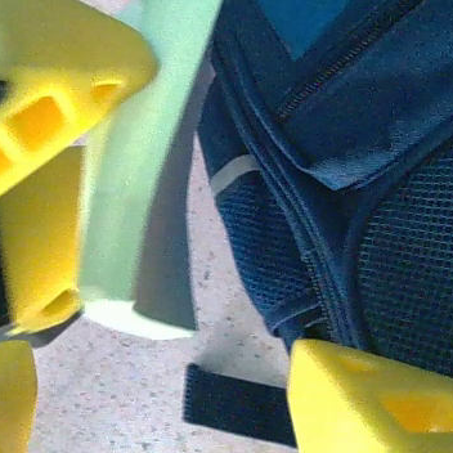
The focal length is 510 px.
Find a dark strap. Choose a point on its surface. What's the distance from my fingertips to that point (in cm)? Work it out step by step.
Where the fingertips would meet: pixel (161, 367), depth ~ 9.3 cm
Dark strap: pixel (236, 400), depth ~ 24.0 cm
Forward = object depth - fingertip depth = 24.0 - 9.3 = 14.7 cm
Right of the fingertips ~ 3.8 cm
Down from the fingertips ~ 7.1 cm
Straight-line distance = sqrt(forward**2 + right**2 + down**2) = sqrt(14.7**2 + 3.8**2 + 7.1**2) = 16.8 cm
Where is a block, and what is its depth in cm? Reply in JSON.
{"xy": [146, 162], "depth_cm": 9.0}
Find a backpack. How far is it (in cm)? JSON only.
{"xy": [409, 124], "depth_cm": 15.7}
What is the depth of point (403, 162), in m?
0.145
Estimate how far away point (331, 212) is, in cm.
18.2
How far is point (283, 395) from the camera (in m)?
0.238
